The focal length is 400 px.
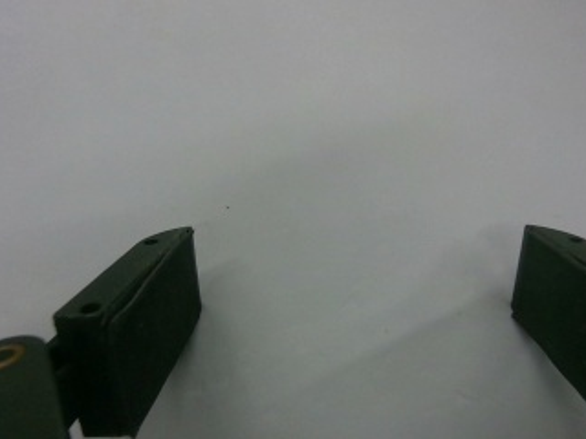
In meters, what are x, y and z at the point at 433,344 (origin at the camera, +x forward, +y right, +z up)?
(0.096, 0.035, -0.031)

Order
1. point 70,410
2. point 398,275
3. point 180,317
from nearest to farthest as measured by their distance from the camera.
point 70,410 < point 180,317 < point 398,275

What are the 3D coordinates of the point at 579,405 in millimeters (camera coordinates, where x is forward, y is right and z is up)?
(84, 65, -42)

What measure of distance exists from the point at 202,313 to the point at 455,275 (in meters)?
0.067

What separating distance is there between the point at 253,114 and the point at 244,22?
51 mm

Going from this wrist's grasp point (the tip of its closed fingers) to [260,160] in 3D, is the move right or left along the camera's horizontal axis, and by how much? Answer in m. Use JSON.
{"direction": "left", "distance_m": 0.029}

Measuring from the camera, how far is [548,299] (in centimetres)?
7.4

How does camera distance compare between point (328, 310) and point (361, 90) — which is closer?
point (328, 310)

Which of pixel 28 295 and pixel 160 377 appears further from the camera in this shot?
pixel 28 295

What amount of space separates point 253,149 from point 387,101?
0.163 feet

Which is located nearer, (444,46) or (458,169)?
(458,169)

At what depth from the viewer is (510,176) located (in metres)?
0.118

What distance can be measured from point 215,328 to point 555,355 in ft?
0.250

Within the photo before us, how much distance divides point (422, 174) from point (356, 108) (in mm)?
34

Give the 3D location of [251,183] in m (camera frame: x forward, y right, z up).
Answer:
(0.122, -0.012, 0.011)

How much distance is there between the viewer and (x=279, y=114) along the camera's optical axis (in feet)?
0.444

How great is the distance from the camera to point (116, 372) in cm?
6.1

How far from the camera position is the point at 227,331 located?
0.101 metres

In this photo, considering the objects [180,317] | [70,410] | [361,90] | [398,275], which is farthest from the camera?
[361,90]

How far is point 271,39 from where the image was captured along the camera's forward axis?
0.510ft

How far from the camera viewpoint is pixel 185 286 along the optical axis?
8.7cm

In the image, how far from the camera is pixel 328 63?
0.147 metres

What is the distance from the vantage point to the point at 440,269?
0.105 meters

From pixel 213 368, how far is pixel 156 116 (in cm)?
8.6

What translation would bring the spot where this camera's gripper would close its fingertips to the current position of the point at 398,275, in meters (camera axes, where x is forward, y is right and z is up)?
(-0.007, 0.009, -0.008)

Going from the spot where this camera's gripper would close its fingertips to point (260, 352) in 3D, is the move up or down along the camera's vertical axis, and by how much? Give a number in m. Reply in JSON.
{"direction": "down", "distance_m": 0.025}

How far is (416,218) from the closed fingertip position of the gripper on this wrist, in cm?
1.8
